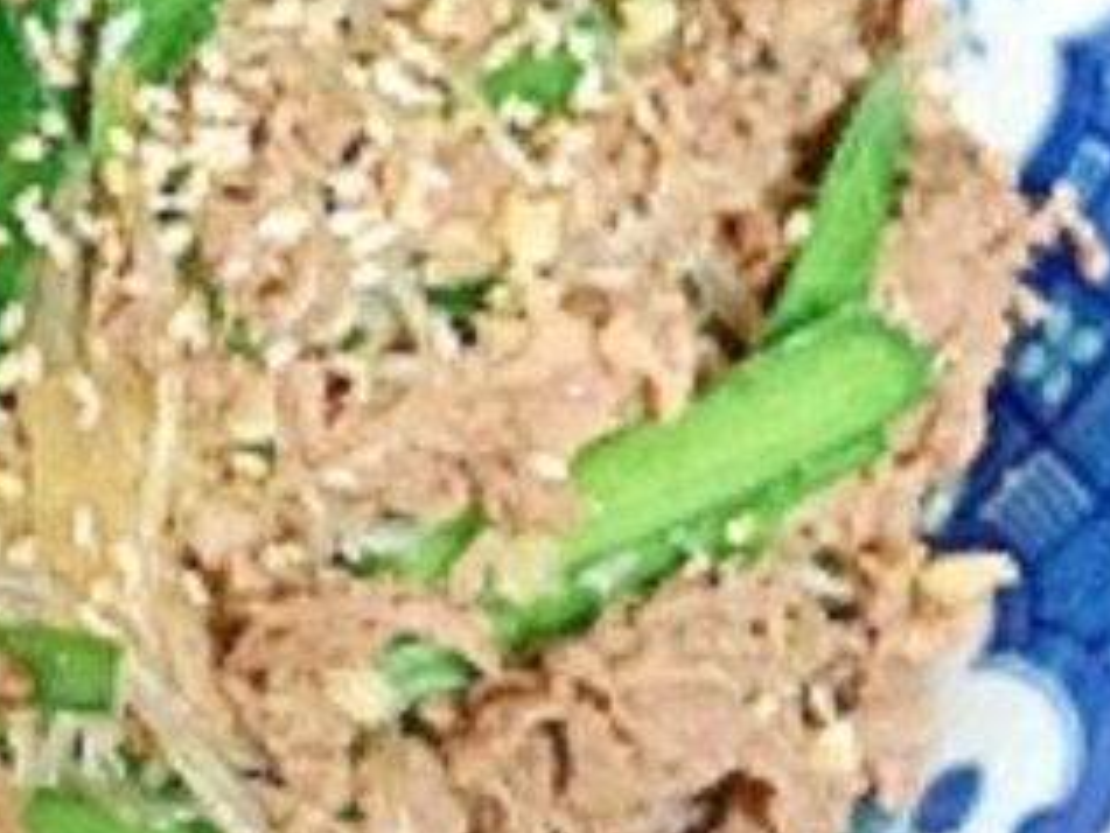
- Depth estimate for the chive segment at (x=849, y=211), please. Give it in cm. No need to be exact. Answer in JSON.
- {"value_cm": 50}
